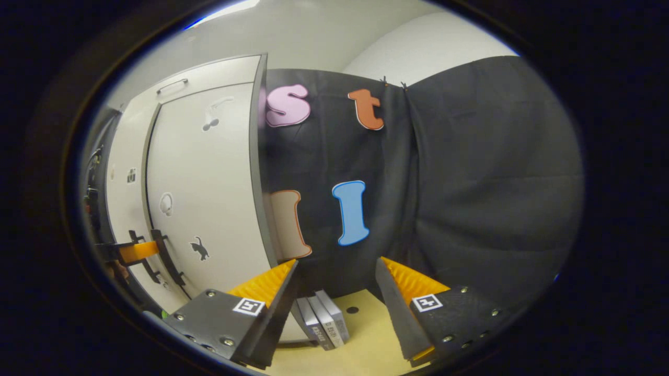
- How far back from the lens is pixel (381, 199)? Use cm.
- I'd say 74.9 cm.
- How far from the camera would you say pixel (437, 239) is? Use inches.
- 27.7 in or so.
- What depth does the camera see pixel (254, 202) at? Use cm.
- It's roughly 27.4 cm from the lens.
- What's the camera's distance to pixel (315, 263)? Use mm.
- 652 mm or so.
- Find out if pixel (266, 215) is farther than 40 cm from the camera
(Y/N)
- N
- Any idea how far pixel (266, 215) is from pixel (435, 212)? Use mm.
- Around 761 mm, point to point.
